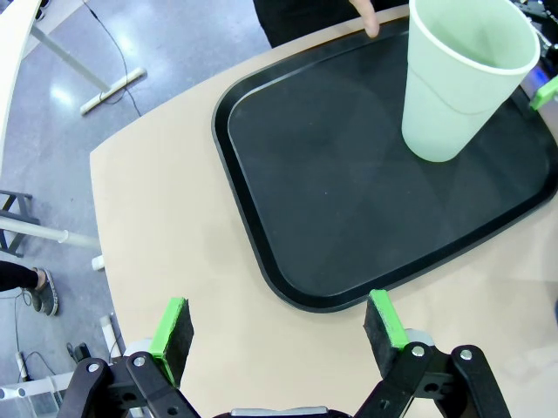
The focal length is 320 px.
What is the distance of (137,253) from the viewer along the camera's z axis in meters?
0.331

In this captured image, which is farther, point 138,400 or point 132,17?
point 132,17

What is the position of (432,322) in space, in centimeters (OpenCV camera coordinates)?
(13.9, 9.8, 25.2)

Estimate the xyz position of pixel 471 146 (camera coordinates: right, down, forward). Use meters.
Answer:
(0.195, -0.069, 0.273)

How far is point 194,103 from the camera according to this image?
0.359 m

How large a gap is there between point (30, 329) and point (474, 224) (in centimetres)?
220.2

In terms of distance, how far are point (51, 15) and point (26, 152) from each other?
5.274 ft

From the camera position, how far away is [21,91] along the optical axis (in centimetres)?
201.7

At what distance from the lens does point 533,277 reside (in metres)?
0.234

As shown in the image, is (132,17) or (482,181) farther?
(132,17)

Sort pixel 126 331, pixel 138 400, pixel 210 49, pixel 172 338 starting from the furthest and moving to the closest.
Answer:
pixel 210 49 > pixel 126 331 > pixel 172 338 > pixel 138 400

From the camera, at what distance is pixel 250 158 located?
320 millimetres

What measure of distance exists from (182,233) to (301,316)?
14.9cm

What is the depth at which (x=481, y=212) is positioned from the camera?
25.8 cm

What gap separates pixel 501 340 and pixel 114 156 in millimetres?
490

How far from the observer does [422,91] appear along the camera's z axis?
19.2 centimetres

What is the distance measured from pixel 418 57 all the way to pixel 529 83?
0.806 ft

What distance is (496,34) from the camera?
0.512ft

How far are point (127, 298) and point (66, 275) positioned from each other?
148.4 cm

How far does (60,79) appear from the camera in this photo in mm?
1832

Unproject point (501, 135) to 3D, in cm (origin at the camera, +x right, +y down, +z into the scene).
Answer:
(23.6, -8.4, 26.7)

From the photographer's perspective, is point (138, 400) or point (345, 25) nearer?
point (138, 400)

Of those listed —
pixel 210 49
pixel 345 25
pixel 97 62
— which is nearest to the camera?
pixel 345 25
